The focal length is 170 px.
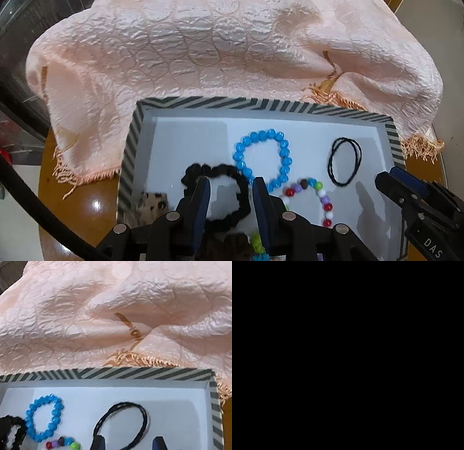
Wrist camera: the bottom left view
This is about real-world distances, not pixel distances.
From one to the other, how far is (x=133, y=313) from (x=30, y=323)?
0.13 metres

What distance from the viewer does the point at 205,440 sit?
13.5cm

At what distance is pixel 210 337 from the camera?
15.3 cm

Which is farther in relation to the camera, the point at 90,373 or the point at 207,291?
the point at 90,373

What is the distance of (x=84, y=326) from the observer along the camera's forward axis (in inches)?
8.79

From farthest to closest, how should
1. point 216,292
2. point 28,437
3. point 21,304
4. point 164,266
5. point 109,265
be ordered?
point 109,265, point 21,304, point 28,437, point 164,266, point 216,292

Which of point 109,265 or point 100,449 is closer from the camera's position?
point 100,449

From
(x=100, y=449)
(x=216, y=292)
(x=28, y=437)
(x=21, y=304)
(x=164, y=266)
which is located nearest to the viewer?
(x=100, y=449)

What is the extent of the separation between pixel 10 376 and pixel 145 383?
0.651 ft

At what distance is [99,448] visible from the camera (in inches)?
3.71

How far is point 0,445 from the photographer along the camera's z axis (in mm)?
179

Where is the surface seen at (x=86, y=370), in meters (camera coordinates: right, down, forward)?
(-0.034, 0.016, 0.190)

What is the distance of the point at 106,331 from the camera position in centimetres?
22.5

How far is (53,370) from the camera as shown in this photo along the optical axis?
20.1cm

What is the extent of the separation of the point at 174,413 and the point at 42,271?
0.34 m

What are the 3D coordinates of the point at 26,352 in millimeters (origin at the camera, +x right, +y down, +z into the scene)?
(-146, -11, 258)

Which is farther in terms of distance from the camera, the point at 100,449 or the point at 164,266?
the point at 164,266

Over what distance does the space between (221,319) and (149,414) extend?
12.0cm

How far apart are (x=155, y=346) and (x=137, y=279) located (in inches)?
3.36

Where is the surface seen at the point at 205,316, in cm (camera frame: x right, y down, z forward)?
(8.6, -4.3, 15.2)

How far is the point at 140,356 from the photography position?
21.1 cm

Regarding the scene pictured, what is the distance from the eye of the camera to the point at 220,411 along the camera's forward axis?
0.12 meters

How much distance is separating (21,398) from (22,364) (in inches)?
2.64
